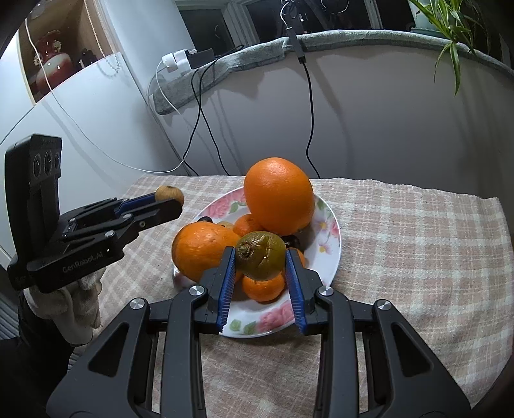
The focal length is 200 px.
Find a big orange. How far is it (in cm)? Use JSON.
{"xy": [279, 196], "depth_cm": 16.7}
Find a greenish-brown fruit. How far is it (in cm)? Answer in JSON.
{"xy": [260, 255], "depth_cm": 11.0}
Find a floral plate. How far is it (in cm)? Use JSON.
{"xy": [331, 238], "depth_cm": 16.9}
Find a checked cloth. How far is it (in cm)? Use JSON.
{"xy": [418, 244], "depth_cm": 15.5}
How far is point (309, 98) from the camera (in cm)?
32.7
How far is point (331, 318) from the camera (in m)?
0.062
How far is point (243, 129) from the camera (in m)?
0.453
